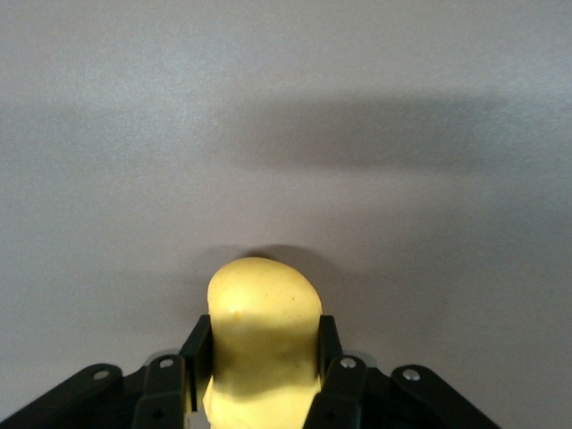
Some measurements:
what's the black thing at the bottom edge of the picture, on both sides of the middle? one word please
gripper

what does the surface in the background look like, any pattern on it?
it's plain grey with a slight sheen and some soft shadows.

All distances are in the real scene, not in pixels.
distance from the point at column 113, row 302 to the point at column 370, row 278?
Approx. 13.5 centimeters

Where along the depth axis is the point at column 370, row 278, counting from the camera?
Approx. 17.2 centimeters

What is the depth value of the point at column 264, row 335?
Approx. 13.8 centimeters

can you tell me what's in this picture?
a black robot gripper is holding a smooth, rounded yellow object in front of a plain grey surface.

